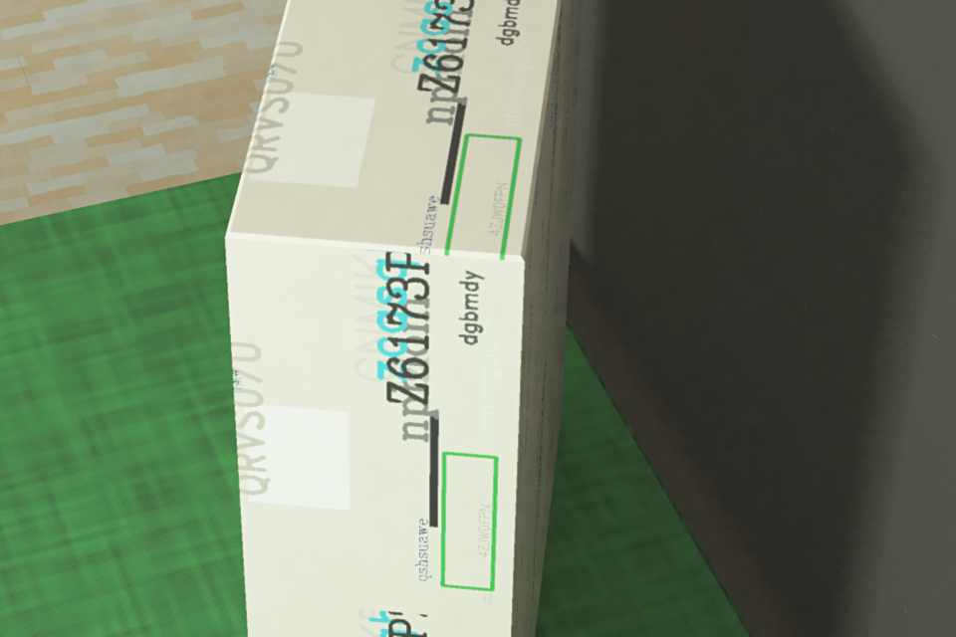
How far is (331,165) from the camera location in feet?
1.78

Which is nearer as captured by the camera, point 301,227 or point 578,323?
point 301,227

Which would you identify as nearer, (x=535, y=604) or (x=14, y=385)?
(x=535, y=604)

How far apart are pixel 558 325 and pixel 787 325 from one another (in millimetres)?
58

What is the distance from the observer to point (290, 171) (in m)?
0.54

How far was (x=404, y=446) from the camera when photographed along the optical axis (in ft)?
1.83

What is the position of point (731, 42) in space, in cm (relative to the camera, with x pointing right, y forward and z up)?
(6.3, 70.6, 6.9)

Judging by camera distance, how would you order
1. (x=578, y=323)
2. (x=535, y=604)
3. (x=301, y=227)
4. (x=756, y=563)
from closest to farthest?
(x=301, y=227) → (x=535, y=604) → (x=756, y=563) → (x=578, y=323)

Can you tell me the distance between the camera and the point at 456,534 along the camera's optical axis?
575 millimetres

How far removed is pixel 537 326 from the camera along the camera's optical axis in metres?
0.60

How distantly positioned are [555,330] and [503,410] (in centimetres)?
14.9

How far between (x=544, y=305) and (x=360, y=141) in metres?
0.09

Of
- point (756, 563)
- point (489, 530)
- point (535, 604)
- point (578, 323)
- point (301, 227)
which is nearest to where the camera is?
point (301, 227)

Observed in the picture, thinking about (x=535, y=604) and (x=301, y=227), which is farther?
(x=535, y=604)

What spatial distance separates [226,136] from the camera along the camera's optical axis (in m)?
2.04

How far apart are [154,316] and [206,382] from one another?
32mm

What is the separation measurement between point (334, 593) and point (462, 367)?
0.07m

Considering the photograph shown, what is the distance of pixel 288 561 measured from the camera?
0.59m

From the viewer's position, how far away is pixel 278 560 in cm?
58.6

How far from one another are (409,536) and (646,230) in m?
0.24

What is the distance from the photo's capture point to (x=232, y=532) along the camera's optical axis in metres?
0.76

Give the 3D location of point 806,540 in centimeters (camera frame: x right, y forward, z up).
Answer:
(8.5, 73.5, -5.8)

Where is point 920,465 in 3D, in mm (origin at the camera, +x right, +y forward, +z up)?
(103, 656, -34)
